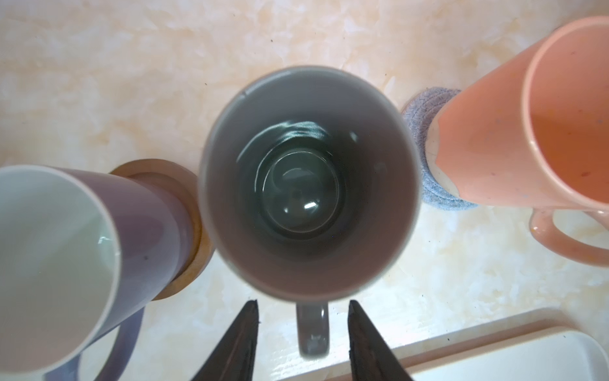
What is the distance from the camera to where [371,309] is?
198 millimetres

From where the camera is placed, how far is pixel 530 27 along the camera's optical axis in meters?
0.214

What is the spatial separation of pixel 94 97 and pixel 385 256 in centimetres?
26.6

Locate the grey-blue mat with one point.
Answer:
(420, 141)

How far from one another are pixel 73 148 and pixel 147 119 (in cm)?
6.8

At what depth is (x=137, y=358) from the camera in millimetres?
188

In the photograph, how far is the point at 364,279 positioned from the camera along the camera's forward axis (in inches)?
3.08

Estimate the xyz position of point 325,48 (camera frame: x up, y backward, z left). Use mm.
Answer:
(125, -203, -19)

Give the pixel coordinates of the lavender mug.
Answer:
(62, 265)

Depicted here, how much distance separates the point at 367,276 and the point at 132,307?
0.129m

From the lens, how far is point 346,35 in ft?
0.672

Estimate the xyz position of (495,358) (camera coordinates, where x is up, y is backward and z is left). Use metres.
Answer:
(-0.139, -0.198, -0.169)

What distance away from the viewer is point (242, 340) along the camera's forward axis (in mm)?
73

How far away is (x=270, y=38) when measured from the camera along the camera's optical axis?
0.201 metres

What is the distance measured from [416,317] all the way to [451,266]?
0.054 meters

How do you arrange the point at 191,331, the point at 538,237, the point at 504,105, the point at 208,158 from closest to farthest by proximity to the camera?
1. the point at 208,158
2. the point at 504,105
3. the point at 538,237
4. the point at 191,331

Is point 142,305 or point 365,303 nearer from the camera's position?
point 142,305

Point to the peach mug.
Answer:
(551, 112)

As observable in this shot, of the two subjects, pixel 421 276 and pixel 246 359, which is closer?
pixel 246 359

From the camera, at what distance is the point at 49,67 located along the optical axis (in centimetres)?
19.1
